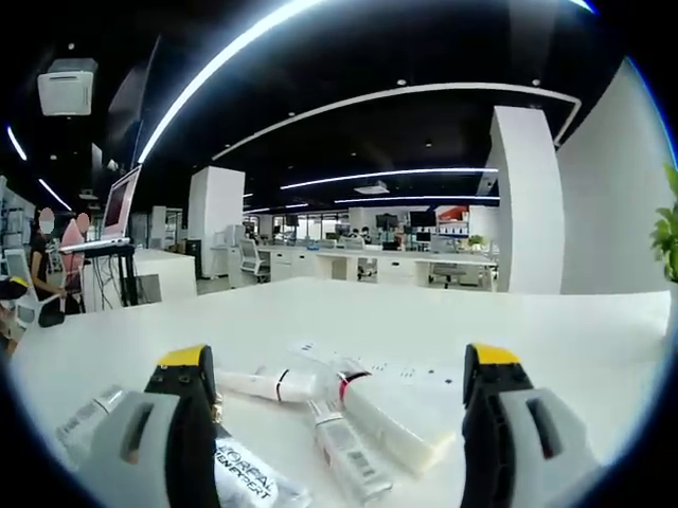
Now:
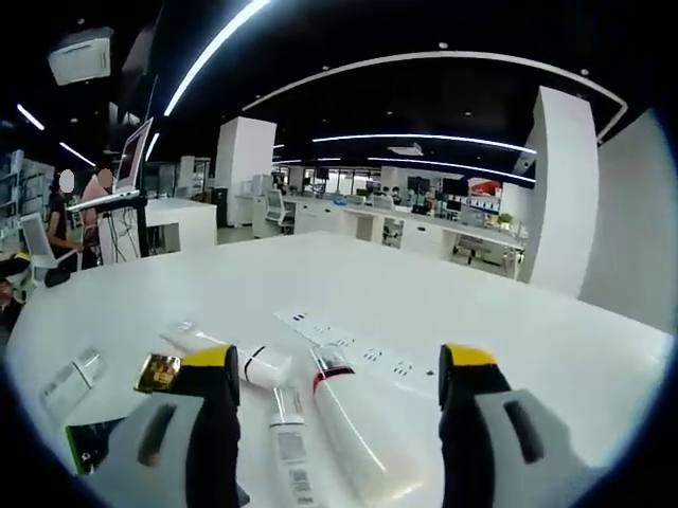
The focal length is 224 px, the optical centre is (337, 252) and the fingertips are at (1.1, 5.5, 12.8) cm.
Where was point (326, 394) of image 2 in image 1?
[355, 393]
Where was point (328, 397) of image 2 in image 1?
[357, 395]
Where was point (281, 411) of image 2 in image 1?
[319, 414]
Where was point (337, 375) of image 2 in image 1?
[358, 378]
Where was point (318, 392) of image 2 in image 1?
[346, 395]
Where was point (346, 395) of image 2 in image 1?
[373, 390]
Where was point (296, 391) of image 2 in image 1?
[326, 399]
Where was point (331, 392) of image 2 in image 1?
[358, 391]
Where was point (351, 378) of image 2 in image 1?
[370, 379]
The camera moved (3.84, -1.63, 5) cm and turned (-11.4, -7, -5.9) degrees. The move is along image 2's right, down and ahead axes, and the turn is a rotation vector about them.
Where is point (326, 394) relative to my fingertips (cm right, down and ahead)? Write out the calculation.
Match in image 1: (355, 393)
Lens distortion: noticeable, but triangulation still works here
Without the rotation = (355, 393) rotated by (11.4, 7, 5.9) degrees = (369, 341)
Disparity in y = 341 - 394 = -53 px
Pixels from centre = 341 - 252 = 89 px
Depth = (focal length * move down - pixels from centre * move ahead) / disparity = (224 * (-1.63) - 89 * 5) / (-53) = (-365.12 - 445) / (-53) = -810.12 / (-53) = 15.3 cm
Right of the camera ~ -0.9 cm
Down from the camera ~ 11.4 cm
Offset = (right, down, depth) - fingertips = (-0.9, 11.4, 15.3) - (1.1, 5.5, 12.8) = (-2.0, 5.9, 2.5) cm
Would the fingertips close on that exact spot? no
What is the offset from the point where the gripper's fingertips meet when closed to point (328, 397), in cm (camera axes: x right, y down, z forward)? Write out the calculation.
Match in image 1: (357, 395)
Lens distortion: noticeable, but triangulation still works here
Without the rotation = (357, 395) rotated by (11.4, 7, 5.9) degrees = (370, 343)
Disparity in y = 343 - 397 = -54 px
Pixels from centre = 343 - 252 = 91 px
Depth = (focal length * move down - pixels from centre * move ahead) / disparity = (224 * (-1.63) - 91 * 5) / (-54) = (-365.12 - 455) / (-54) = -820.12 / (-54) = 15.2 cm
Right of the camera ~ -0.7 cm
Down from the camera ~ 11.6 cm
Offset = (right, down, depth) - fingertips = (-0.7, 11.6, 15.2) - (1.1, 5.5, 12.8) = (-1.8, 6.1, 2.4) cm
Would the fingertips close on that exact spot? no
